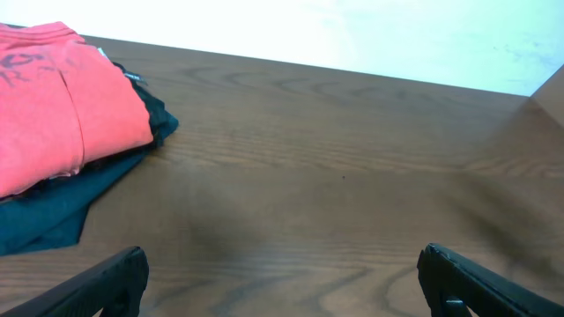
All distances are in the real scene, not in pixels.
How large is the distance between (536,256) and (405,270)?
272mm

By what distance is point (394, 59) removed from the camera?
2.466 ft

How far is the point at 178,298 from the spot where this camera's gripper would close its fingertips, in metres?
0.29

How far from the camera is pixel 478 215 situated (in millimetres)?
524

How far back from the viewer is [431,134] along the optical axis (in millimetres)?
663

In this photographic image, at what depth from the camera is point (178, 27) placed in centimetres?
61.8

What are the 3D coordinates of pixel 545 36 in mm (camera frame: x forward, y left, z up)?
(764, -702, 330)

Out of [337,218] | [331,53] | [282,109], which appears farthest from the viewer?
[331,53]

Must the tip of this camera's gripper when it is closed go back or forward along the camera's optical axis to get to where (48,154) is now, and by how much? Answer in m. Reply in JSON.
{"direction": "forward", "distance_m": 0.177}

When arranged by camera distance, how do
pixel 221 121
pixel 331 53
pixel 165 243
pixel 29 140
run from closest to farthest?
pixel 29 140 < pixel 165 243 < pixel 221 121 < pixel 331 53

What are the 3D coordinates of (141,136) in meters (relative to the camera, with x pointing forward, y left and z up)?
(0.342, 0.172, 0.027)

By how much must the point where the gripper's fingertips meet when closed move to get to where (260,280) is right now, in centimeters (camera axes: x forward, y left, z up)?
(26.2, 2.9, -11.8)

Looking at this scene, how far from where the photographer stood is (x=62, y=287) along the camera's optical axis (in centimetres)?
6.5

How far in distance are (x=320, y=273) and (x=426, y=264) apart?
0.31 metres

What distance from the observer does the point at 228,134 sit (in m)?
0.51

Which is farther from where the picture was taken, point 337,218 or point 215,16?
point 215,16

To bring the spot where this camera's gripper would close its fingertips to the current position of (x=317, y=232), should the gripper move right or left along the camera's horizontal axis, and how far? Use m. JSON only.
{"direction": "right", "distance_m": 0.050}

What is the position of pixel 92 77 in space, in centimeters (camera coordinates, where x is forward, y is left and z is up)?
(31.6, 21.4, 9.2)

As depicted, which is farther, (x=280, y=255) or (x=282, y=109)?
(x=282, y=109)

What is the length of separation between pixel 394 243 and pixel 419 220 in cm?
7.8

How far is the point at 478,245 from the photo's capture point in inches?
18.81

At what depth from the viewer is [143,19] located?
59.6cm

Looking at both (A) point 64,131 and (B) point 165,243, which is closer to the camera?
(A) point 64,131

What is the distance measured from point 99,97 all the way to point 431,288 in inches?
13.60

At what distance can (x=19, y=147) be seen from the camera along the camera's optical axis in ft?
0.85

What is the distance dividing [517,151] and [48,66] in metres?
0.93

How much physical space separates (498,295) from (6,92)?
38.2cm
